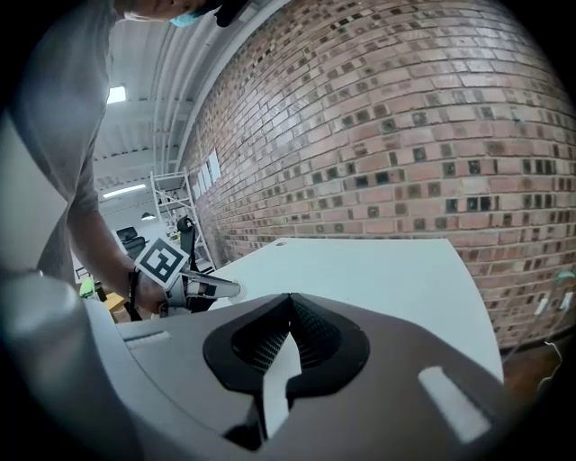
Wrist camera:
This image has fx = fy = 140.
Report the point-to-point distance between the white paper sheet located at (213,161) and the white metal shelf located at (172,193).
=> ~207.4 centimeters
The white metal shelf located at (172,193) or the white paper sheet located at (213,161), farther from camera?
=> the white metal shelf
